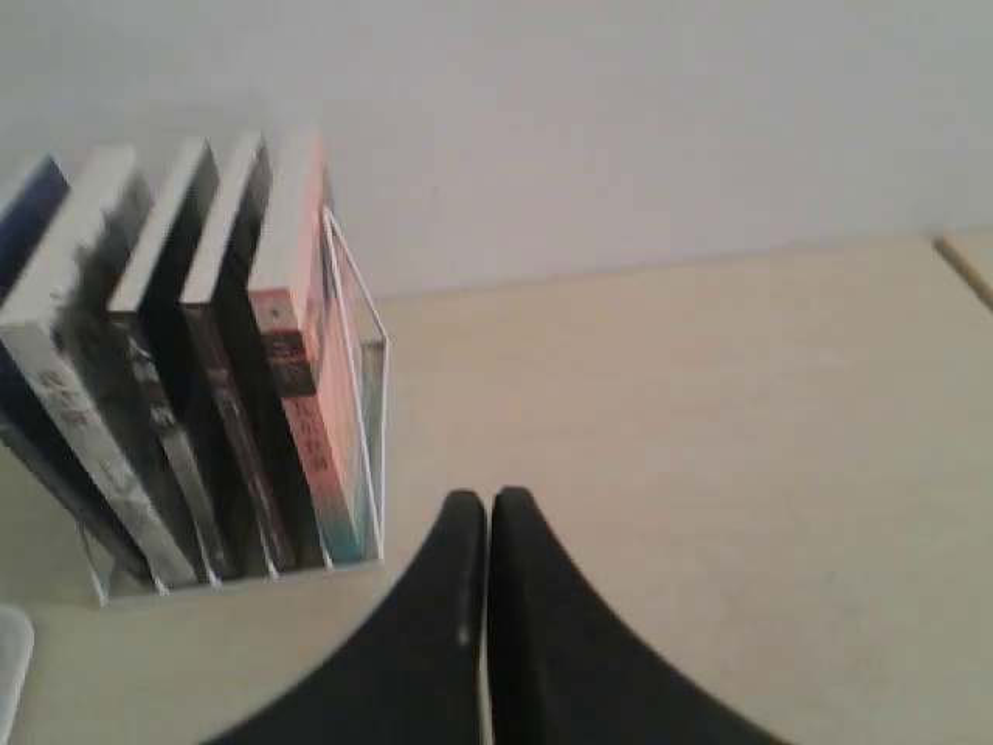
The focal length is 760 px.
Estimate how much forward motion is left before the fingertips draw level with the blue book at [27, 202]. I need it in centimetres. 28.8
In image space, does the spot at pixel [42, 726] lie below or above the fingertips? below
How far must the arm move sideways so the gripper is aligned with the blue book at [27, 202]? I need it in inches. left: 9.1
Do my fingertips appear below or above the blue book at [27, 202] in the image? below
